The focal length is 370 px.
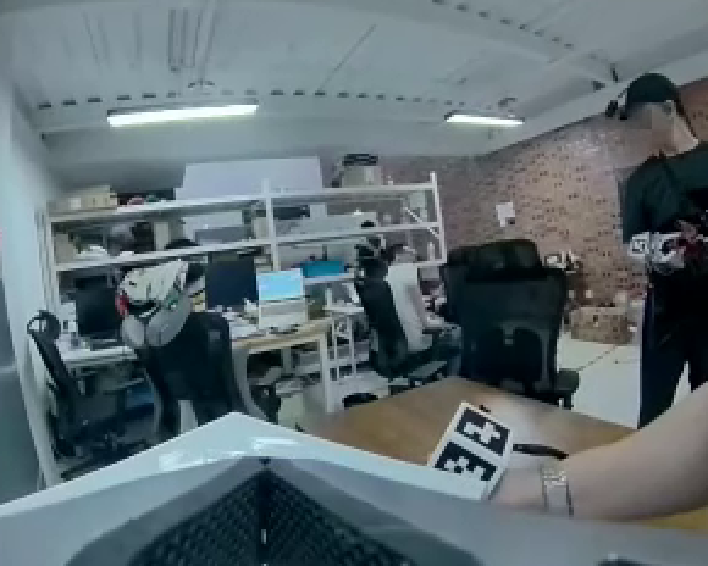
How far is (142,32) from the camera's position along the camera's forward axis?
1919mm

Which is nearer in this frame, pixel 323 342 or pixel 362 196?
pixel 323 342

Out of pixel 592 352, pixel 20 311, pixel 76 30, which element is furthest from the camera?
pixel 592 352

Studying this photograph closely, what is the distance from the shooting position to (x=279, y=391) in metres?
2.842

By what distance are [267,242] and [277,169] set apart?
1065 mm

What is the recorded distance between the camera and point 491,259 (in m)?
1.760

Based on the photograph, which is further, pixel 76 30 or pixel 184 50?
pixel 184 50

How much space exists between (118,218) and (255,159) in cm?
157.3

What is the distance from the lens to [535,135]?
4.344 metres

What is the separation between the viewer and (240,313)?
2762 mm

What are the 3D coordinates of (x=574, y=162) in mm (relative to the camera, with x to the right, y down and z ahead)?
(2619, -1368, 4111)

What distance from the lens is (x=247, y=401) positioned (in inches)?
59.93

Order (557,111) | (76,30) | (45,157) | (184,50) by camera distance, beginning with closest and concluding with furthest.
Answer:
(76,30) → (184,50) → (45,157) → (557,111)

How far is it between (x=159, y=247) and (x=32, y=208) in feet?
3.811

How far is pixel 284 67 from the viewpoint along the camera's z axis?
9.475ft

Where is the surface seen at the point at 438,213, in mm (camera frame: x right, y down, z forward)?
(941, -762, 4138)

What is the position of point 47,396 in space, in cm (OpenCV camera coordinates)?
(-183.5, 72.7, 170.0)

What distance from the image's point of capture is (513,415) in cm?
95.2

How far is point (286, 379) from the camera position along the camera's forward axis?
3.025 meters

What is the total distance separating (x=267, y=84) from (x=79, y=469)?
3.504 m

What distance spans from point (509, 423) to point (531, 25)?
3274 mm

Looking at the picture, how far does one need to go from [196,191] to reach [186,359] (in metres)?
2.735

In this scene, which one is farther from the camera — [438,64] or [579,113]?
[579,113]
